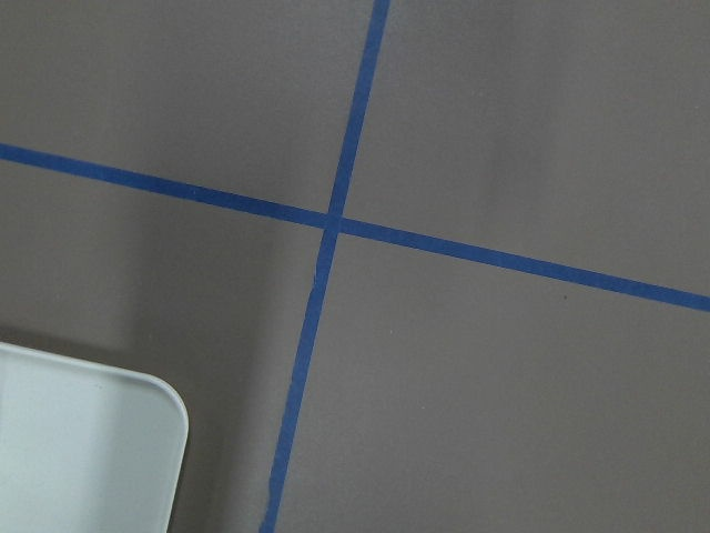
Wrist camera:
The spot at (295, 313) is how far from the camera? 0.344 meters
From where this photo was taken, how far away is the spot at (634, 140)? 0.349 meters
Estimate, in the real 3D scene, the distance from the spot at (482, 120) to the spot at (215, 499). 0.312 meters
Say the depth of the spot at (641, 440). 0.356 meters
The spot at (101, 166) — depth? 0.335 meters
Estimate the camera's range to the spot at (362, 141). 0.342 meters
